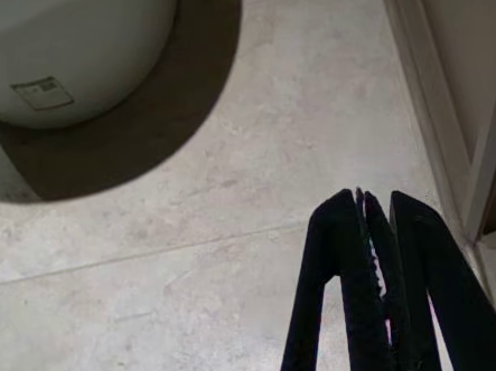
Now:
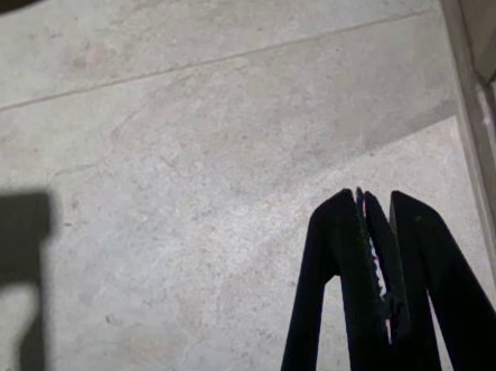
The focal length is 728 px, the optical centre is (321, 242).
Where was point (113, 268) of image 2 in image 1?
out of view
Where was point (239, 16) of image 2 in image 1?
[274, 199]
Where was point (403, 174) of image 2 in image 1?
hidden
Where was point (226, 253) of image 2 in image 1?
out of view
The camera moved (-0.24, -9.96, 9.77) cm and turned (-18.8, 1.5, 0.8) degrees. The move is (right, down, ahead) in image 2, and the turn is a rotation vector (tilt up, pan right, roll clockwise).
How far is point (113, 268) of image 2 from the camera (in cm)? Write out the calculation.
In image 1: out of view, so can't triangulate
Depth by eye ≈ 61.6 cm
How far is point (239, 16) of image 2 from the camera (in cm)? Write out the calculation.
In image 1: (274, 199)
Lens distortion: small
Without the rotation = (274, 199) rotated by (18.8, -1.5, -0.8) degrees = (248, -54)
Disparity in y = -54 - 16 = -70 px
Pixels from centre = -54 - 242 = -296 px
Depth = (focal length * move down - pixels from centre * move ahead) / disparity = (728 * (-9.96) - (-296) * 9.77) / (-70) = (-7250.88 - (-2891.92)) / (-70) = -4358.96 / (-70) = 62.3 cm
